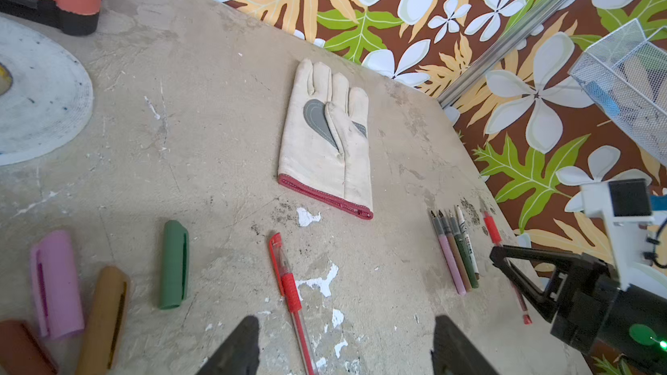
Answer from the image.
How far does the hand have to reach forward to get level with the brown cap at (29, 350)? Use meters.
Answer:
0.026
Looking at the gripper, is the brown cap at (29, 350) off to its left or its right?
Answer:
left
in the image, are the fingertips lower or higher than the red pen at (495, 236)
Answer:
lower
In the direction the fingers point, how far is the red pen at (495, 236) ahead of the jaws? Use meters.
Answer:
0.228
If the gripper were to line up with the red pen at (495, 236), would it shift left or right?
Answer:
right
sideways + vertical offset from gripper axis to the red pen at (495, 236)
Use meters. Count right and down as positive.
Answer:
[0.202, 0.139]
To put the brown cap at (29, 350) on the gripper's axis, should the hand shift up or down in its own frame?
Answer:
down
